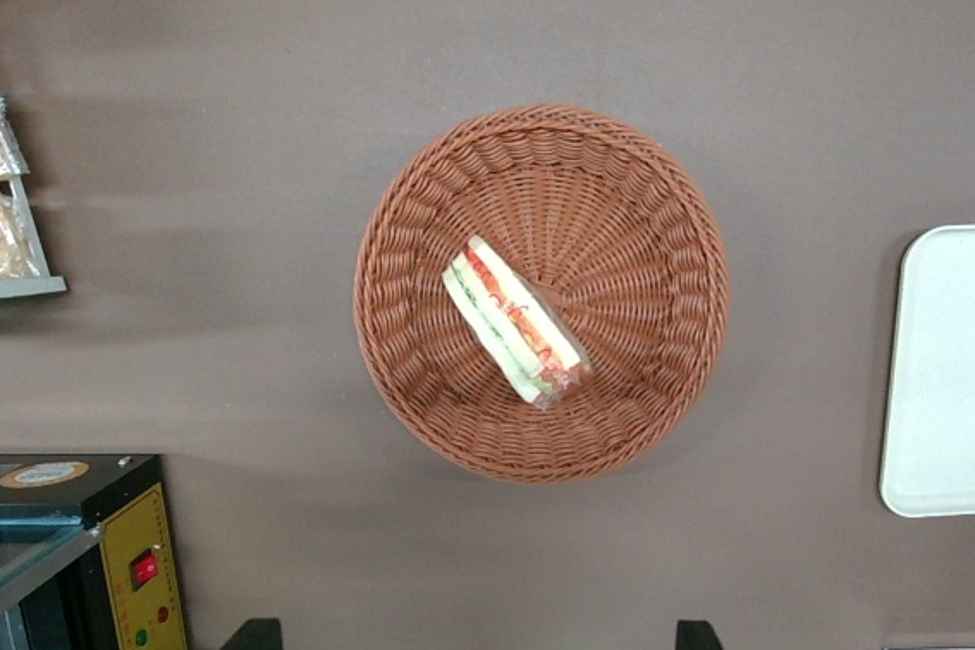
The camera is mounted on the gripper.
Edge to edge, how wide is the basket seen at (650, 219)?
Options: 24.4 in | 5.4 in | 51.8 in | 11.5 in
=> 11.5 in
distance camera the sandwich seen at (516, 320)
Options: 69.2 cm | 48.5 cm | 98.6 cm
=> 48.5 cm
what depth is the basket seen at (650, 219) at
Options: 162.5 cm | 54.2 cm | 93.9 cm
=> 54.2 cm
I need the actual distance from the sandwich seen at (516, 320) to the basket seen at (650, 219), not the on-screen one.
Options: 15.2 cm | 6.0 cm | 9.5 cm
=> 15.2 cm
